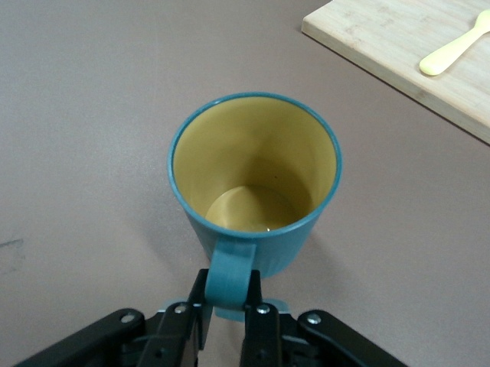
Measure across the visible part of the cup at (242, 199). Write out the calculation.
Real span ~ 7.2 cm
Opposite edges: (188, 216), (341, 169)
Apparent span = sqrt((341 - 188)**2 + (216 - 169)**2) = 160 px
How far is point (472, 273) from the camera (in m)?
0.21
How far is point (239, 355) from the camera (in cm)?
18.3
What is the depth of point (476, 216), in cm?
22.9
